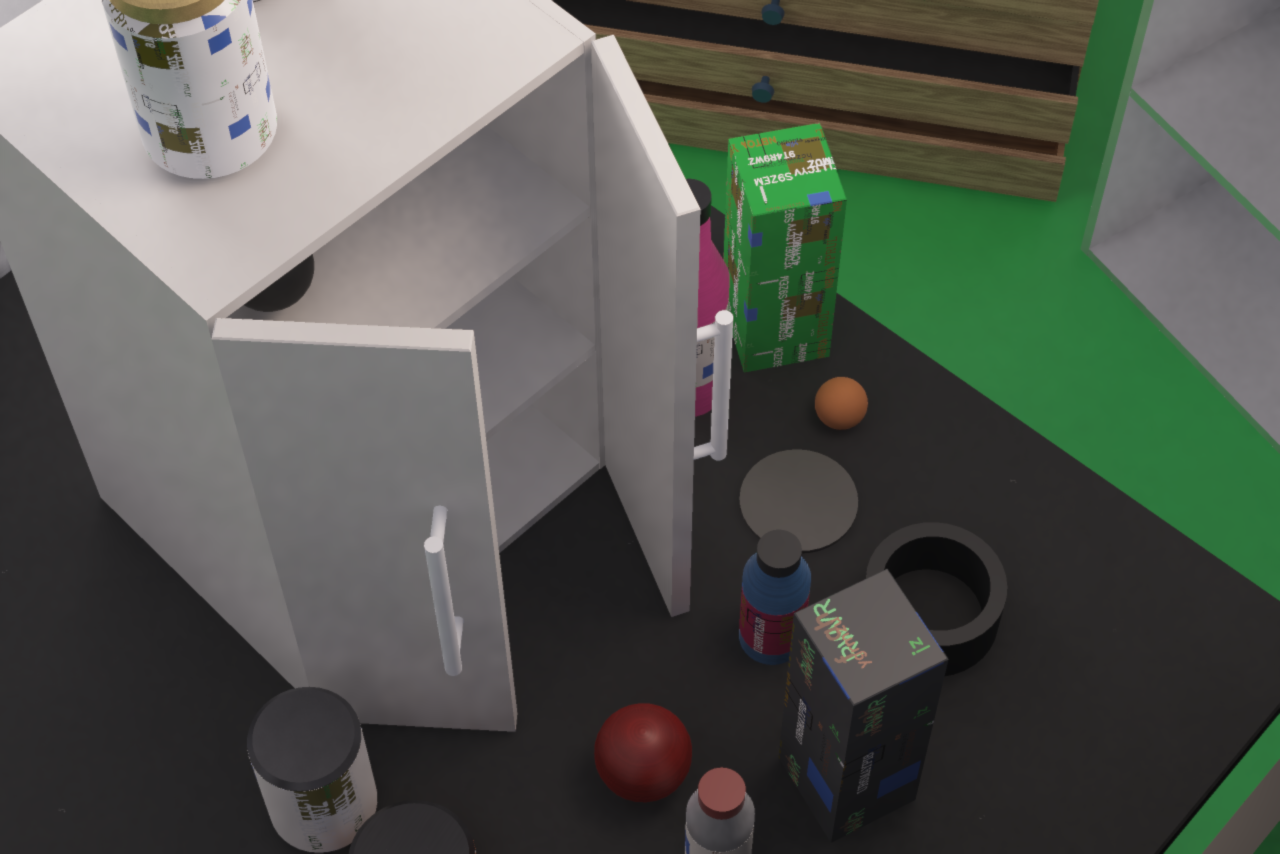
the spot at <1233, 538> depth beyond the spot at <823, 292>: 2.8 ft
the ball seen at <841, 403> depth beyond the box seen at <859, 703>: 1.1 ft
the spot at <842, 278> depth beyond the spot at <833, 382>: 3.4 ft
more distant: the spot at <715, 92> or the spot at <844, 831>: the spot at <715, 92>
distance from the box seen at <859, 703> to the spot at <842, 278>: 4.7 ft
